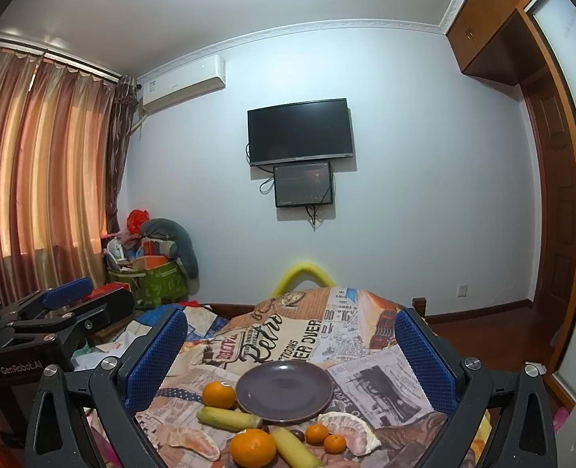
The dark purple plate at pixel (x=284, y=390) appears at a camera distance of 42.6 cm.
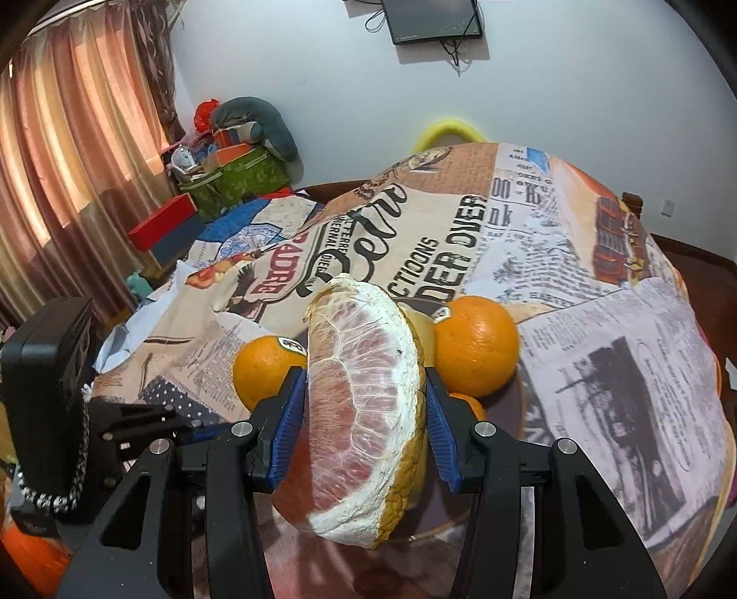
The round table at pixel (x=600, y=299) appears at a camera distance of 21.8 cm.
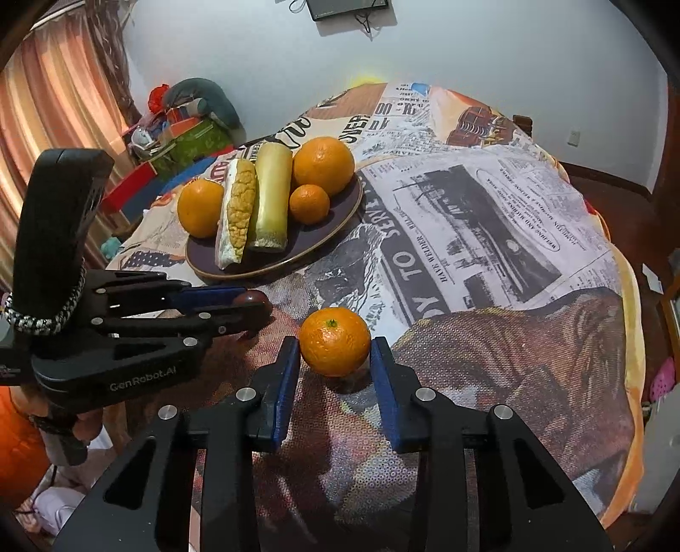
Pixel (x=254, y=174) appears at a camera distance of 21.0 cm.
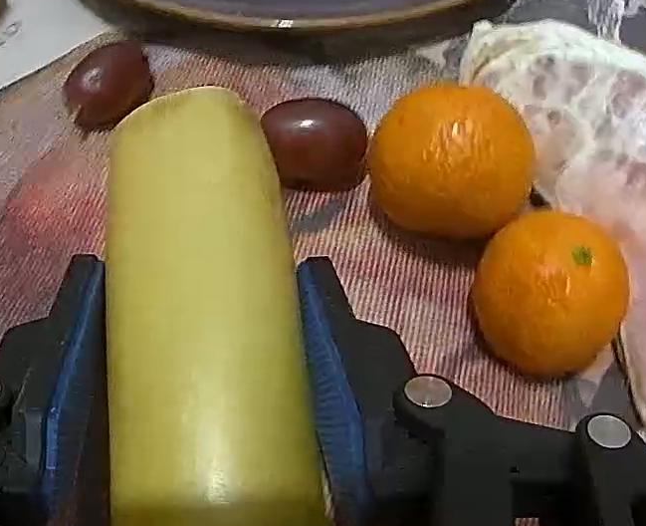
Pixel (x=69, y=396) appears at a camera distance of 8.1 cm.
